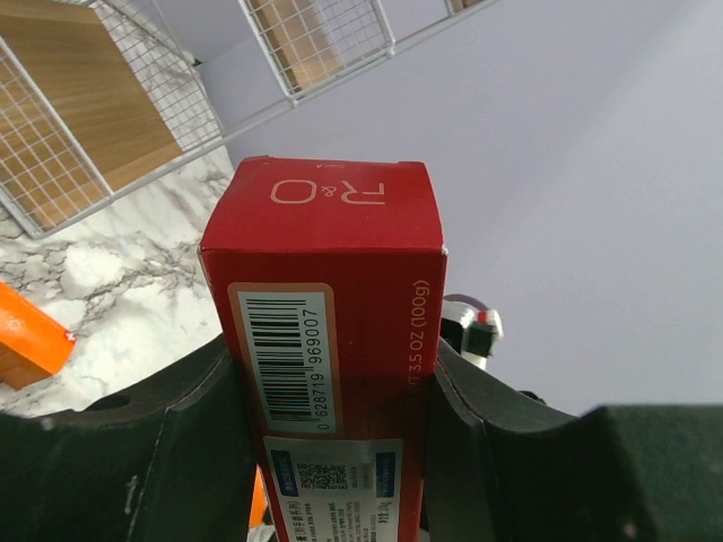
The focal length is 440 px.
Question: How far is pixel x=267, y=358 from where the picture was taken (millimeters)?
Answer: 95 mm

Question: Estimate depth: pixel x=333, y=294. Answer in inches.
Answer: 3.3 in

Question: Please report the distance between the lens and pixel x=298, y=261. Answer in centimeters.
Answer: 8.1 cm

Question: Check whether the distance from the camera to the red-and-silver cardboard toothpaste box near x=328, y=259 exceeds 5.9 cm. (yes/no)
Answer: yes

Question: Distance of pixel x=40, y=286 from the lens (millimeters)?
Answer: 341 mm

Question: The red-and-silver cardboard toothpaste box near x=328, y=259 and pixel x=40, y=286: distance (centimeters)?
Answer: 35.8 cm

